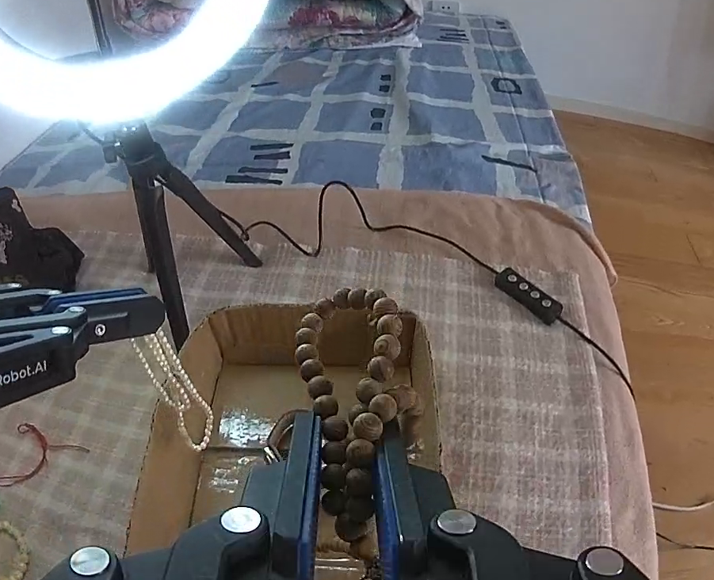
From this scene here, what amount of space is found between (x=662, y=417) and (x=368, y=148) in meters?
0.647

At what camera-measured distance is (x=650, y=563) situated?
0.877 ft

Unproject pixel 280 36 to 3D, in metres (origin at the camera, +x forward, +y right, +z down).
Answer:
(1.001, -0.169, -0.581)

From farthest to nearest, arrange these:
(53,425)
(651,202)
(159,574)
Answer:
(651,202) > (53,425) > (159,574)

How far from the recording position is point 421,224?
512mm

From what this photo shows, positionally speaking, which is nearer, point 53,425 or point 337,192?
point 53,425

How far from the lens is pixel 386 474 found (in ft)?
0.307

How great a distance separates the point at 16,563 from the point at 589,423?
1.487 ft

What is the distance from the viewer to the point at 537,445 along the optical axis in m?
0.328

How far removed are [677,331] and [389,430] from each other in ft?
3.091

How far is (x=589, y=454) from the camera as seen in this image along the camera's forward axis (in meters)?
0.318

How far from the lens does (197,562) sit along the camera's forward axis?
0.064 m

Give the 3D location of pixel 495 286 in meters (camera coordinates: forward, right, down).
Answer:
(0.446, 0.130, -0.004)

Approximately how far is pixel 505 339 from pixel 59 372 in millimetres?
345

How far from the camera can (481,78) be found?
0.890 metres

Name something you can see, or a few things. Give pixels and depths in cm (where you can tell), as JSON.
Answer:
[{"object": "cardboard box", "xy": [176, 463], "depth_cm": 29.5}, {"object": "pearl necklace", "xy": [176, 391]}, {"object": "pale bead bracelet", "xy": [1, 554]}, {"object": "red cord", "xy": [44, 451]}, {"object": "wooden prayer beads", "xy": [350, 352], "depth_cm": 37.6}]

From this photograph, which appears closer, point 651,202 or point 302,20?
point 302,20

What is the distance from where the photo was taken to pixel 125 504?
301mm
